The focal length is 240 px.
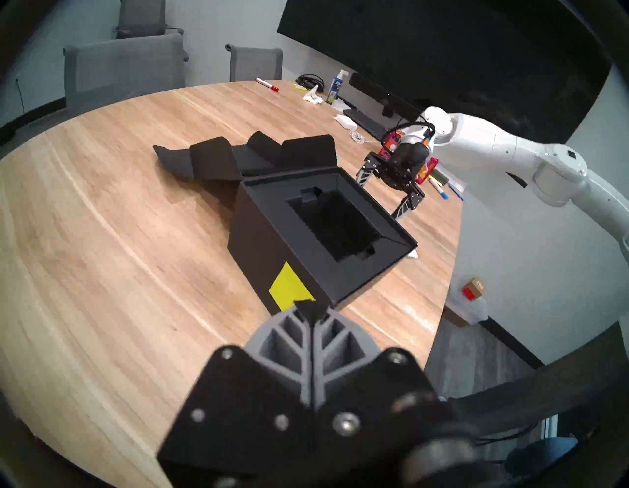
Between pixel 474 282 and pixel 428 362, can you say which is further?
pixel 474 282

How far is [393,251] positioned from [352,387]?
331 mm

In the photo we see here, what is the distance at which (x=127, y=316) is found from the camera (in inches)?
11.67

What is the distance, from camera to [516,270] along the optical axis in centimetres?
140.0

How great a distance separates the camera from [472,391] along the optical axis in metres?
1.320

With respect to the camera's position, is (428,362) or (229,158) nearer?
(229,158)

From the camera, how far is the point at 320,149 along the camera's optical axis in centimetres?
49.0

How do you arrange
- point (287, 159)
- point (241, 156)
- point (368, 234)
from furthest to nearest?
point (241, 156) → point (287, 159) → point (368, 234)

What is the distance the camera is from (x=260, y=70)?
3.814 ft

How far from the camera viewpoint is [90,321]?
26.9 cm

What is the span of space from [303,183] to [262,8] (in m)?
1.730

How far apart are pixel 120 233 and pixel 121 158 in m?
0.221

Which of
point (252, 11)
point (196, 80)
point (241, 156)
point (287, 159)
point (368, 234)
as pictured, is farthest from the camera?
point (196, 80)

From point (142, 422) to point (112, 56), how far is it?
0.959 m

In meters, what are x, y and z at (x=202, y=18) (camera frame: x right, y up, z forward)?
(-0.870, 1.750, 1.506)

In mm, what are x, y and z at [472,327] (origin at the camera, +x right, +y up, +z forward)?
(1223, -654, 1695)

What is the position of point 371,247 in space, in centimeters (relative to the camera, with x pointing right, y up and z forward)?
(8.9, -0.7, 36.4)

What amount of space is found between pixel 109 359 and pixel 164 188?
0.336 metres

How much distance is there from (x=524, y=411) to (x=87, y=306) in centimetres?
81.9

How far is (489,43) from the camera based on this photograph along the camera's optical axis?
820 millimetres

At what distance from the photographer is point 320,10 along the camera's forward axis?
42.89 inches

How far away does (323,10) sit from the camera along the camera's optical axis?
3.552ft

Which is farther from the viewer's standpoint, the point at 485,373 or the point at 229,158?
the point at 485,373
